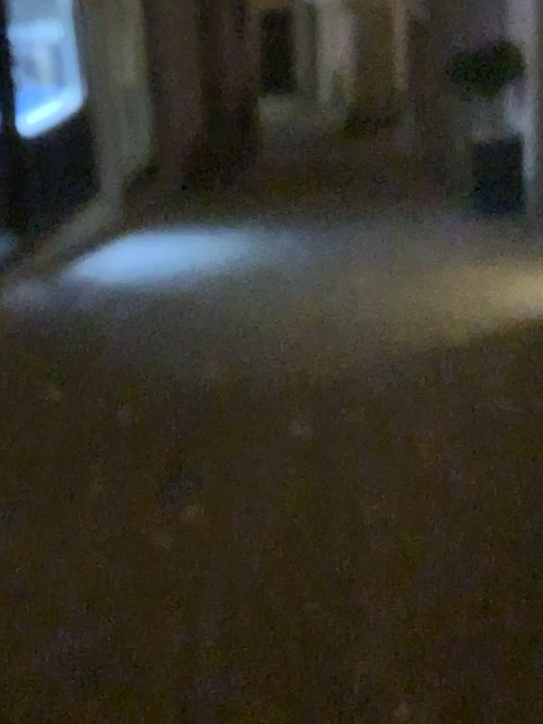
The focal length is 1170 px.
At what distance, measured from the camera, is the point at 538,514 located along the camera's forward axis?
3857 mm

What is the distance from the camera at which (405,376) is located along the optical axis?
4.95 metres

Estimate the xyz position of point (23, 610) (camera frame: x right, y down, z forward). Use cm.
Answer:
(-71, 71, 333)

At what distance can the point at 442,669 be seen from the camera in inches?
116

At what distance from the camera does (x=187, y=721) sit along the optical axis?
276cm

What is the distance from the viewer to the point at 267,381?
197 inches

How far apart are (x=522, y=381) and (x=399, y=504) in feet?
3.45

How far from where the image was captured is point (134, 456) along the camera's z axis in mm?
4394

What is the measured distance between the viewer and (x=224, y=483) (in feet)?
13.7

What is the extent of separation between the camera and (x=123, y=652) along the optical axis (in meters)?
3.10

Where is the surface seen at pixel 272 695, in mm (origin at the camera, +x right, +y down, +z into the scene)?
(1, 809, 2877)

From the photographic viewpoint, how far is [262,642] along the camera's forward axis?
3.15m

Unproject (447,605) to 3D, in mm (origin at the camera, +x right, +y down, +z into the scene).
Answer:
(482, 667, 3278)
